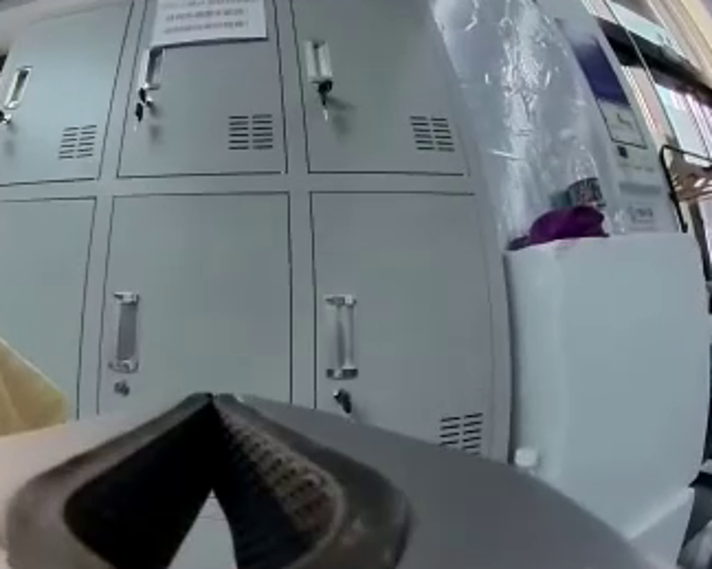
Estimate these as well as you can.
Where in the image can you see any lockers? Answer "NOT_FOUND" if you can't see it.
Answer:
220,227
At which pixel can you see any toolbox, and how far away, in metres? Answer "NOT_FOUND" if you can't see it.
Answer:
NOT_FOUND
camera to pixel 181,277 distance pls
I need it in metres.
Answer:
About 0.397 m
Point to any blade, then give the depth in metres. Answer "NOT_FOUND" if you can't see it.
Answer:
NOT_FOUND
What distance separates pixel 104,313 from the camera in metres?
Answer:
About 0.361 m
